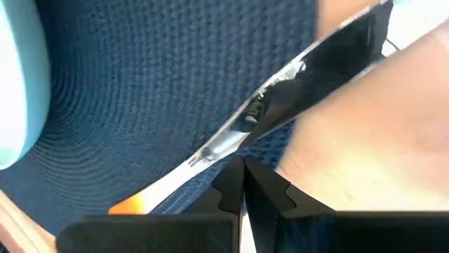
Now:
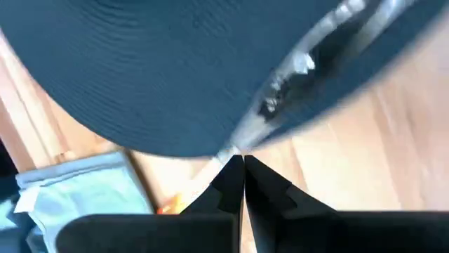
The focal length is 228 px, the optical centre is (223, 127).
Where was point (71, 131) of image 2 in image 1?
hidden
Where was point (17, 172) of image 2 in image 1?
out of view
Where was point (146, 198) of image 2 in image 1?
out of view
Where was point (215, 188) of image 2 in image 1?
on the gripper
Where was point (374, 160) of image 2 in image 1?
hidden
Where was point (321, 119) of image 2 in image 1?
hidden
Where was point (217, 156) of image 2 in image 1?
hidden
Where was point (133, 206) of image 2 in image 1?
out of view
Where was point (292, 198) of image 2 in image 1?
on the gripper
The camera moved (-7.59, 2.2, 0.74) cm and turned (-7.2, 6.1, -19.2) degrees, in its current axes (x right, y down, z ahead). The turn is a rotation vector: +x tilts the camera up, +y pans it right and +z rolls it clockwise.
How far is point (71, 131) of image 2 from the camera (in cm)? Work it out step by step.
Same point in image 1: hidden, so can't triangulate
Estimated depth: about 23.0 cm
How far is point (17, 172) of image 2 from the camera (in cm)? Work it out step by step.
Same point in image 1: out of view, so can't triangulate
Estimated depth: about 30.7 cm
